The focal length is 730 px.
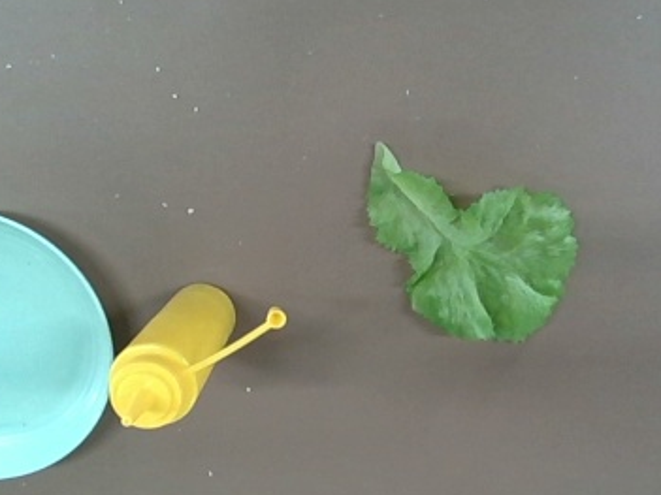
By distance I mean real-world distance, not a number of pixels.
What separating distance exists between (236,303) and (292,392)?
0.079 metres

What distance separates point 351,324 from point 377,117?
147mm

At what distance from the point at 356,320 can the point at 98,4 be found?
0.272 metres

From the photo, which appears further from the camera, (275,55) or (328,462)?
(328,462)

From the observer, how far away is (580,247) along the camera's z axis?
51.2cm

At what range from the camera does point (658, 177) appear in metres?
0.501

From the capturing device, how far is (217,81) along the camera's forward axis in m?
0.496

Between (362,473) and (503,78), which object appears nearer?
(503,78)

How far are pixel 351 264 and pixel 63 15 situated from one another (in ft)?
0.819

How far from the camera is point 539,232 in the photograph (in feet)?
1.637

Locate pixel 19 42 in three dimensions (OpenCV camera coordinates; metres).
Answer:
(-0.202, -0.133, 0.495)

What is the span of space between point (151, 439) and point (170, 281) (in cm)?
12.5

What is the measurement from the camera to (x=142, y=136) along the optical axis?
0.505 m

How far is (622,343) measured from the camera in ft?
1.724

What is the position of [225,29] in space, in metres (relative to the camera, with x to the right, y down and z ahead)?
(-0.068, -0.142, 0.490)

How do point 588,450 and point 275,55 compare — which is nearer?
point 275,55

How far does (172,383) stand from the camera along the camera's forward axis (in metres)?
0.379

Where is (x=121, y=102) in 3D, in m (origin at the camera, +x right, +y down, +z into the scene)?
(-0.139, -0.096, 0.500)

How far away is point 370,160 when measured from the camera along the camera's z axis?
0.505m

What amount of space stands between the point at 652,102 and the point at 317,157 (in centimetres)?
23.1

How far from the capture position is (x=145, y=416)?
380 millimetres
